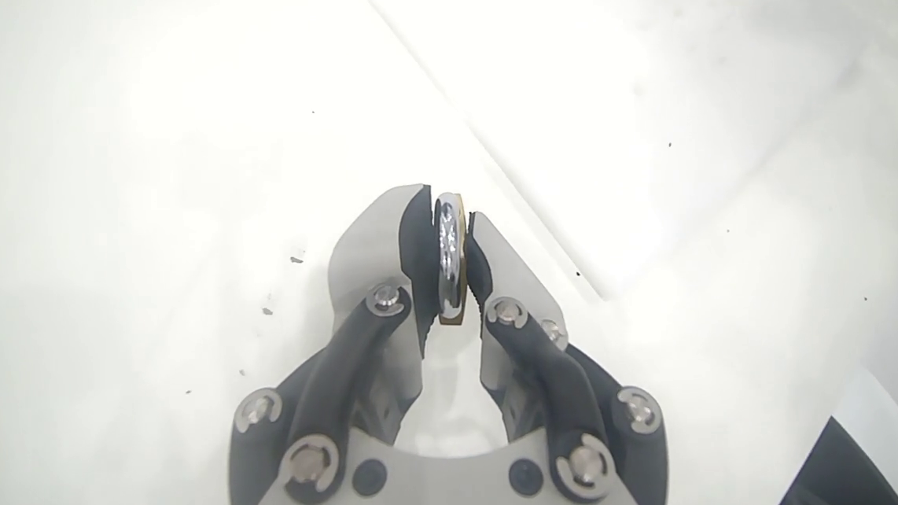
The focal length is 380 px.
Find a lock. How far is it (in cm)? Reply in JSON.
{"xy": [449, 268], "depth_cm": 10.6}
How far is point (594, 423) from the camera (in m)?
0.067
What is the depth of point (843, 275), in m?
0.218
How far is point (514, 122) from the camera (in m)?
0.191
